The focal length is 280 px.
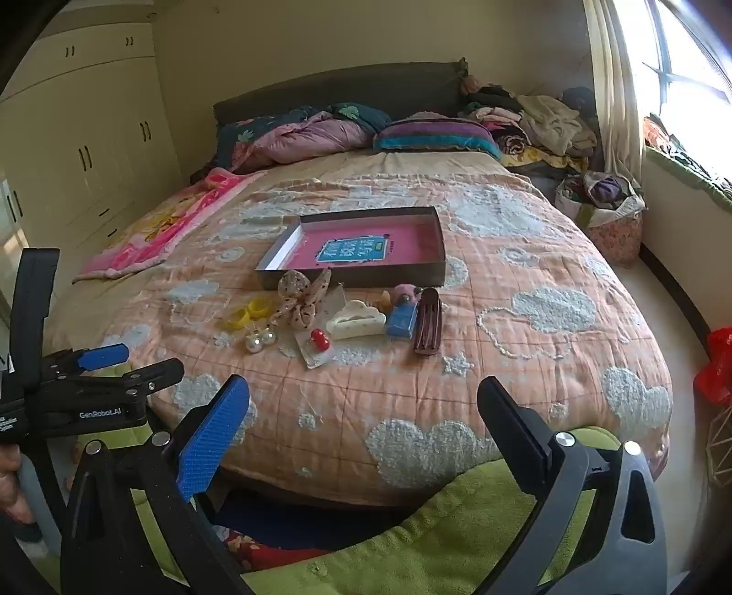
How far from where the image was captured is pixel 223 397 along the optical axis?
9.2 centimetres

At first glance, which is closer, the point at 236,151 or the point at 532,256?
the point at 532,256

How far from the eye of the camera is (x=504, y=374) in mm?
281

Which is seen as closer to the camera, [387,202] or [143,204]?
[387,202]

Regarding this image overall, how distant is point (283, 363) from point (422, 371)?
6.66 inches

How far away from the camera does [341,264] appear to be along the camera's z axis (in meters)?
0.48

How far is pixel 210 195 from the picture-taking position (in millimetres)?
1013

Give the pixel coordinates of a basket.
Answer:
(613, 228)

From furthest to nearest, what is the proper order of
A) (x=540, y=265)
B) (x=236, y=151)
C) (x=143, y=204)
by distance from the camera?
(x=143, y=204)
(x=236, y=151)
(x=540, y=265)

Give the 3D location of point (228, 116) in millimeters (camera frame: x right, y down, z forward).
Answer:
(-1198, -1636, 1892)

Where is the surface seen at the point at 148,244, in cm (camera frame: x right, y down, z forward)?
(-74.8, -19.5, 75.5)

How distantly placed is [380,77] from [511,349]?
222.5 centimetres

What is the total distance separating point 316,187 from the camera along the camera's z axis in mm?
862

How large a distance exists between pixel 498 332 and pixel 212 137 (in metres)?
3.00

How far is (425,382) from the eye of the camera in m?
0.29

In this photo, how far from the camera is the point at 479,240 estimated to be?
1.615 ft

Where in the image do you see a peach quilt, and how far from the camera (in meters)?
[525, 366], 0.284 meters

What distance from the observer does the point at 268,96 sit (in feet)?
5.92

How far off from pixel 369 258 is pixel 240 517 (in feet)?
1.54
